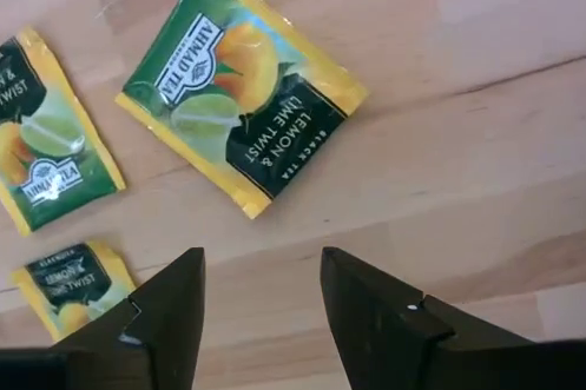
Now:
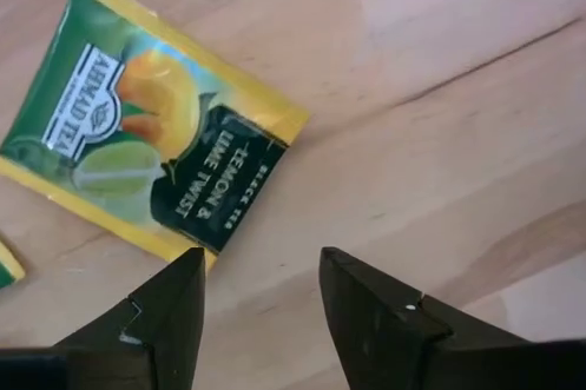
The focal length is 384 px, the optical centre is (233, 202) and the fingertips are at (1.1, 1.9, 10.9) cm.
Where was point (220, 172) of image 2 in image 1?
[286, 129]
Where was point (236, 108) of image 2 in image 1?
[307, 79]
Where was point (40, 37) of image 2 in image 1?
[167, 4]
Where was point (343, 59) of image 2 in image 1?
[411, 46]
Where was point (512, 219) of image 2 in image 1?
[559, 223]
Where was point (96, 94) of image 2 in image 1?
[199, 53]
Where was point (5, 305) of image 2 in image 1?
[107, 209]
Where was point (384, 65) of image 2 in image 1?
[449, 56]
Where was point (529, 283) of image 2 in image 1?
[568, 290]
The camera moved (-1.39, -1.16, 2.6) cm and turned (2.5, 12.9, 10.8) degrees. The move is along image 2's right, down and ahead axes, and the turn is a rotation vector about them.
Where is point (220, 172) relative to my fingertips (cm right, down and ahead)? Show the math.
Same point in image 1: (286, 129)
Lens distortion: small
With the camera's turn undone = (286, 129) rotated by (-2.5, -12.9, -10.8) degrees = (187, 146)
Parallax in x = 187 - 220 = -33 px
Pixels from centre = 187 - 233 = -46 px
Depth = (focal length · move right - pixels from centre · move ahead) / parallax = (384 · (-1.39) - (-46) · 2.6) / (-33) = (-533.76 - (-119.6)) / (-33) = -414.16 / (-33) = 12.6 cm
Right of the camera = (x - centre x) · depth / focal length = (220 - 233) · 12.6 / 384 = -0.4 cm
Down from the camera = (y - centre y) · depth / focal length = (172 - 202) · 12.6 / 384 = -1.0 cm
From the fingertips = (right, down, depth) - fingertips = (-0.4, -1.0, 12.6) - (1.1, 1.9, 10.9) = (-1.5, -2.9, 1.7) cm
Would the fingertips close on that exact spot? no
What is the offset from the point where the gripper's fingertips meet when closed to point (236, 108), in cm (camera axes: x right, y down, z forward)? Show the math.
Same point in image 1: (307, 79)
Lens distortion: small
With the camera's turn undone = (307, 79) rotated by (-2.5, -12.9, -10.8) degrees = (198, 95)
Parallax in x = 198 - 236 = -38 px
Pixels from centre = 198 - 233 = -35 px
Depth = (focal length · move right - pixels from centre · move ahead) / parallax = (384 · (-1.39) - (-35) · 2.6) / (-38) = (-533.76 - (-91)) / (-38) = -442.76 / (-38) = 11.7 cm
Right of the camera = (x - centre x) · depth / focal length = (236 - 233) · 11.7 / 384 = 0.1 cm
Down from the camera = (y - centre y) · depth / focal length = (108 - 202) · 11.7 / 384 = -2.9 cm
From the fingertips = (right, down, depth) - fingertips = (0.1, -2.9, 11.7) - (1.1, 1.9, 10.9) = (-1.0, -4.8, 0.8) cm
Would the fingertips close on that exact spot? no
